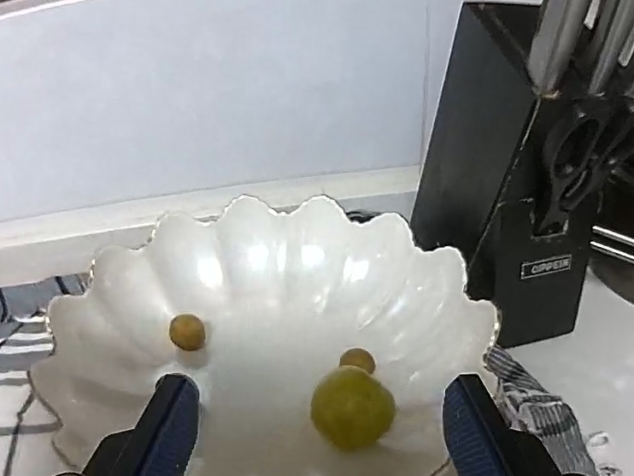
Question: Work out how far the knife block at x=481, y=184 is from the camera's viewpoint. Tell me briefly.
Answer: 32.8 centimeters or so.

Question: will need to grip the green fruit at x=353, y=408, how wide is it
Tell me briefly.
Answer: roughly 4.6 centimeters

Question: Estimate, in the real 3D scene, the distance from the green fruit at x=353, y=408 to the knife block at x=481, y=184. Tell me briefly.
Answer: Approximately 16.2 centimeters.

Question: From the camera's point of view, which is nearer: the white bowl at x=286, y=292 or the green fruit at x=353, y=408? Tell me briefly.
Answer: The green fruit, it seems.

